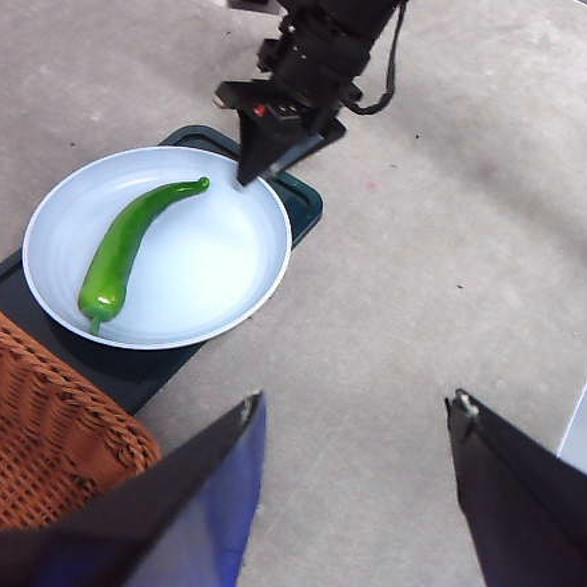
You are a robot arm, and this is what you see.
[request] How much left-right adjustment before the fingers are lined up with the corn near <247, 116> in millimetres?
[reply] I can't see the corn here.
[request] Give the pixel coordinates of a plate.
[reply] <243, 310>
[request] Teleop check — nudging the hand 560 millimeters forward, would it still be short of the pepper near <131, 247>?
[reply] No.
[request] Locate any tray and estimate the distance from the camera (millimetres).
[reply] <303, 195>, 548 millimeters
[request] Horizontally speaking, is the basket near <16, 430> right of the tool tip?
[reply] No.
